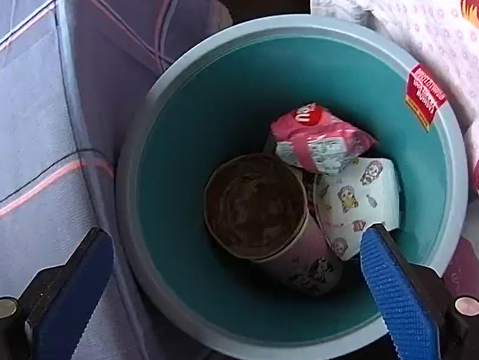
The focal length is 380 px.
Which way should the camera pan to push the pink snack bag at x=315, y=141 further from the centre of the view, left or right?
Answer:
left
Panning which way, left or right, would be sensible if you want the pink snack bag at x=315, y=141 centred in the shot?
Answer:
right
